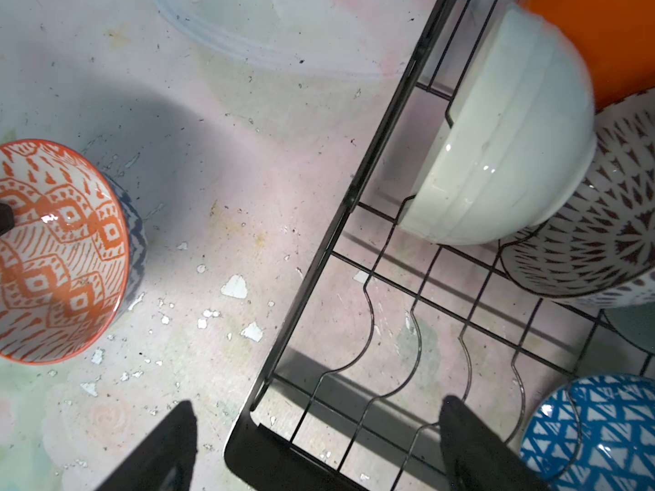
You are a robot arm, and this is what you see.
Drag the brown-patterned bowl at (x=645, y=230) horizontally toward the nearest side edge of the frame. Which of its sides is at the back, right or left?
left
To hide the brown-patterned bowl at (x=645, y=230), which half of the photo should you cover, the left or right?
right
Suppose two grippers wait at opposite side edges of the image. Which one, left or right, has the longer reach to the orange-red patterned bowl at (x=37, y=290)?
right
